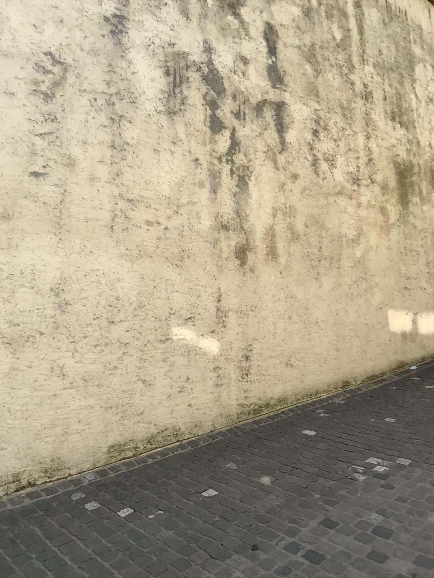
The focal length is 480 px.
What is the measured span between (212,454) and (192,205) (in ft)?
7.13

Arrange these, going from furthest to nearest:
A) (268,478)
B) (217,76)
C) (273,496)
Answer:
(217,76), (268,478), (273,496)

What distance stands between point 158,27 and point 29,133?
173cm

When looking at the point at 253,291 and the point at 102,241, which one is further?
the point at 253,291

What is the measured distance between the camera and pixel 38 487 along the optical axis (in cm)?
332

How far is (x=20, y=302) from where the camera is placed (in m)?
3.39

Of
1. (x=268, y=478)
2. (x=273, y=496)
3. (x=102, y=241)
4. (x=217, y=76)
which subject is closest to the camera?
(x=273, y=496)

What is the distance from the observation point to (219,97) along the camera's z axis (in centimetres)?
480

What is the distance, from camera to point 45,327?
3477 mm

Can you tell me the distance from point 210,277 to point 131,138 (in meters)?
1.41

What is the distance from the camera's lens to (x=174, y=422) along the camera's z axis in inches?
162

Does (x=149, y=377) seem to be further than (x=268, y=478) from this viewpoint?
Yes

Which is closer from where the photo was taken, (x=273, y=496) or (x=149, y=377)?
(x=273, y=496)

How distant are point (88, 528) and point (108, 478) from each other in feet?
2.09

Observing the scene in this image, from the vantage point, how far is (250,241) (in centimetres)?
486

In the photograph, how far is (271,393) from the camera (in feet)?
16.1

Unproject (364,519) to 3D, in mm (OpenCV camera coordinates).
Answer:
(847, 1347, 2801)

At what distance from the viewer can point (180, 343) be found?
4.23 m

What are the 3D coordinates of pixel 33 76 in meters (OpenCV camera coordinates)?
(-1.38, -1.58, 3.61)

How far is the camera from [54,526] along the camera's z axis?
2.82 m

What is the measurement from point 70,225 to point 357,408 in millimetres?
3280

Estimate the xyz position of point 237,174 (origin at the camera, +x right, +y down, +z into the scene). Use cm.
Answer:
(19, -114, 483)

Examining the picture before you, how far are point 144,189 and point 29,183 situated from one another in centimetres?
97
